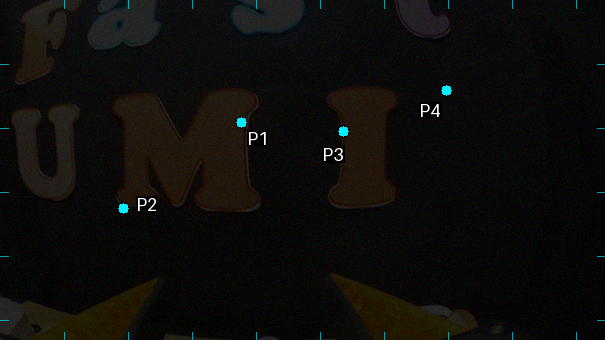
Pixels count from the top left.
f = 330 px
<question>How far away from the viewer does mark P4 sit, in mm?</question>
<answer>726 mm.</answer>
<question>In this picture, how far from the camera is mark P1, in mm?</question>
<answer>704 mm.</answer>
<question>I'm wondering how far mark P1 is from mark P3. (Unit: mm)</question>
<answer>232 mm.</answer>
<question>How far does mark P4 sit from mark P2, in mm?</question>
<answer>861 mm.</answer>
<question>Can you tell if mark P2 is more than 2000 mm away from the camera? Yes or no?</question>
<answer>No.</answer>
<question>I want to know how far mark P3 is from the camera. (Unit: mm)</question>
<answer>719 mm.</answer>
